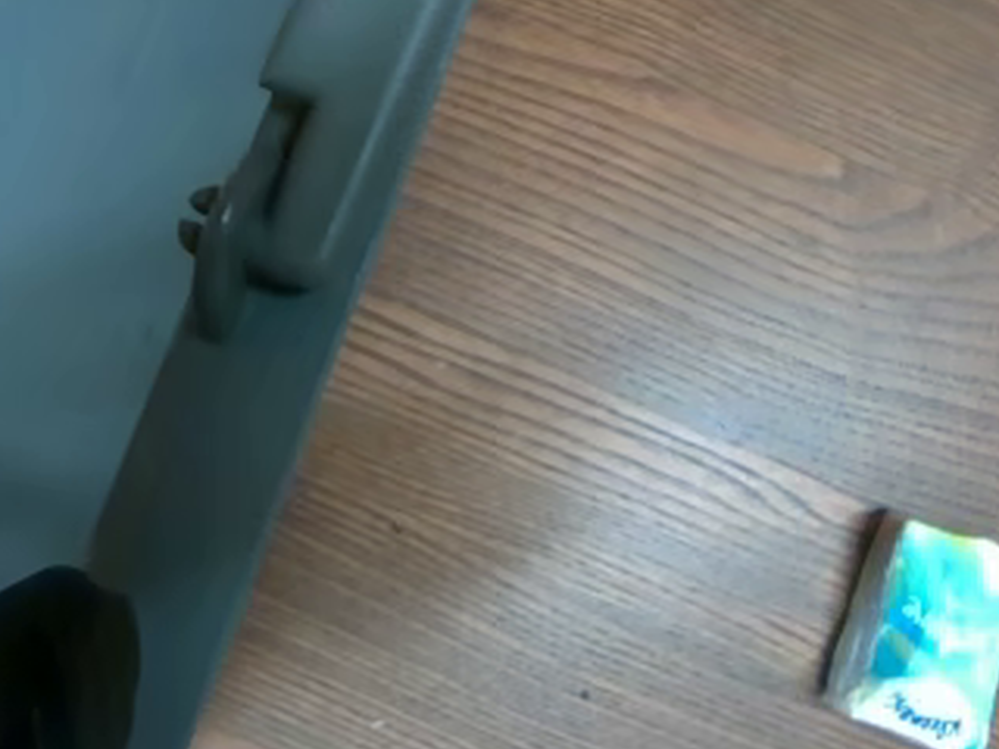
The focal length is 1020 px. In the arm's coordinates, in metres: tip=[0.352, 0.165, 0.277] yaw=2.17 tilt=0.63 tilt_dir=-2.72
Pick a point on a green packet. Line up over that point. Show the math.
Green packet: at (931, 616)
Where the gripper would land: (498, 487)
Error right in the picture ~ 0.150 m
Error up in the picture ~ -0.042 m
Picture right, in the arm's axes = (cos(yaw), sin(yaw)) = (cos(2.17), sin(2.17)) = (-0.564, 0.826)
Picture up, in the arm's axes = (-sin(yaw), cos(yaw)) = (-0.826, -0.564)
Move = error right * picture right + error up * picture up = 0.150 * (-0.564, 0.826) + (-0.042) * (-0.826, -0.564) = (-0.050, 0.148) m
Target = tip + move = (0.352, 0.165) + (-0.050, 0.148) = (0.302, 0.313) m
Length of the move = sqrt((-0.050)**2 + 0.148**2) = 0.156 m
Lined up already (within 0.02 m)? 0.156 >= 0.02, so no
